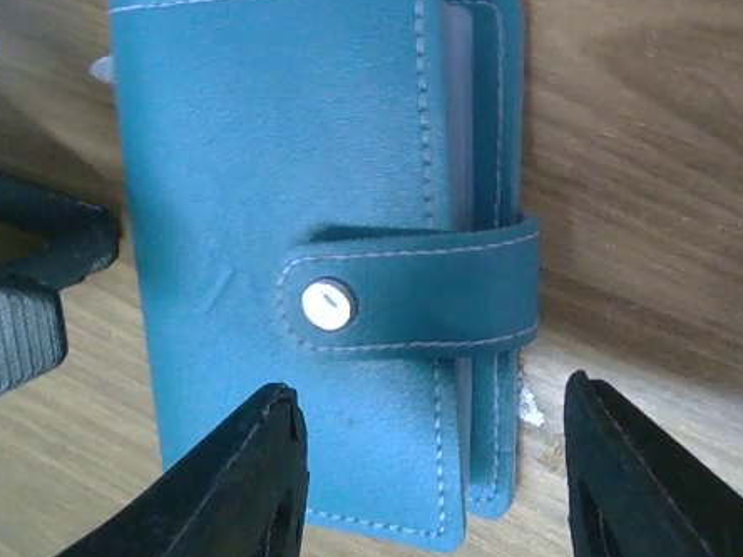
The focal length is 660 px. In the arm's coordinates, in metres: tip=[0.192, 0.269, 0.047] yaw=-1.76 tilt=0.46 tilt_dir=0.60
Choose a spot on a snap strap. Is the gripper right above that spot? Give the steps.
Snap strap: pixel (432, 295)
Where the gripper would land: (469, 372)
Offset right in the picture ≈ -0.005 m
Offset up in the picture ≈ 0.014 m
Picture right, in the arm's axes = (cos(yaw), sin(yaw)) = (cos(-1.76), sin(-1.76)) = (-0.188, -0.982)
Picture up, in the arm's axes = (-sin(yaw), cos(yaw)) = (0.982, -0.188)
Move = offset right · picture right + offset up · picture up = -0.005 · (-0.188, -0.982) + 0.014 · (0.982, -0.188) = (0.015, 0.002) m
Goal = tip + move = (0.192, 0.269) + (0.015, 0.002) = (0.207, 0.271) m
Distance to move = √(0.015² + 0.002²) = 0.015 m
Lined up (within 0.02 m)? 0.015 < 0.02, so yes
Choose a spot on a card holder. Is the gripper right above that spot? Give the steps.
Card holder: pixel (320, 119)
Where the gripper would land: (469, 372)
Offset right in the picture ≈ -0.026 m
Offset up in the picture ≈ 0.043 m
Picture right, in the arm's axes = (cos(yaw), sin(yaw)) = (cos(-1.76), sin(-1.76)) = (-0.188, -0.982)
Picture up, in the arm's axes = (-sin(yaw), cos(yaw)) = (0.982, -0.188)
Move = offset right · picture right + offset up · picture up = -0.026 · (-0.188, -0.982) + 0.043 · (0.982, -0.188) = (0.047, 0.017) m
Goal = tip + move = (0.192, 0.269) + (0.047, 0.017) = (0.239, 0.286) m
Distance to move = √(0.047² + 0.017²) = 0.050 m
Lined up (within 0.02 m)? 0.050 ≥ 0.02, so no
